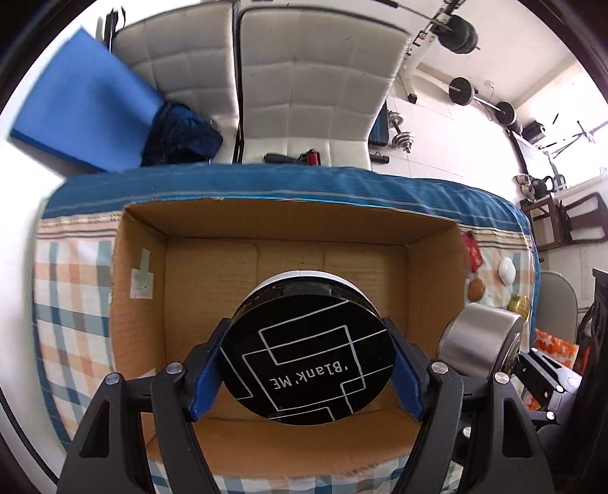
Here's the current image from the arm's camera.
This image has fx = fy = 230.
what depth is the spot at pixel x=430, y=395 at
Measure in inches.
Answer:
around 2.3 in
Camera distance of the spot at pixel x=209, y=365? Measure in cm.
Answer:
around 7.6 cm
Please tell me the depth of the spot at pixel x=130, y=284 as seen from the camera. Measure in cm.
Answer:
around 17.5 cm
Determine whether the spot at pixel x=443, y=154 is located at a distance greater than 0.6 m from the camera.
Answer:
yes
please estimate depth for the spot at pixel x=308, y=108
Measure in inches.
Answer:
around 23.7 in
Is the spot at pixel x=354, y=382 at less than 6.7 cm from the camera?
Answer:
no
